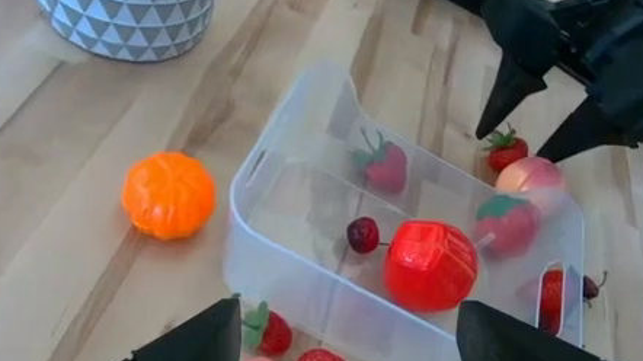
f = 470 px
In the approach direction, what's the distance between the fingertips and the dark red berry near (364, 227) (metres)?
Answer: 0.200 m.
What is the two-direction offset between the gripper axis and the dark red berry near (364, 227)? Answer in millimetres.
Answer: Right 26 mm and down 45 mm.
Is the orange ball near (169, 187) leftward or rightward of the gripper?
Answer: Left.
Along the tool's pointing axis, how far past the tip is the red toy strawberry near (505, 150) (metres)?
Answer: 0.310 m.
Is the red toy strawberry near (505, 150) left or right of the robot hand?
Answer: Right.
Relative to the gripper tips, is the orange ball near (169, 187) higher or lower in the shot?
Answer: Higher.
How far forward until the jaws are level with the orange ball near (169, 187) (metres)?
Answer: 0.161 m.
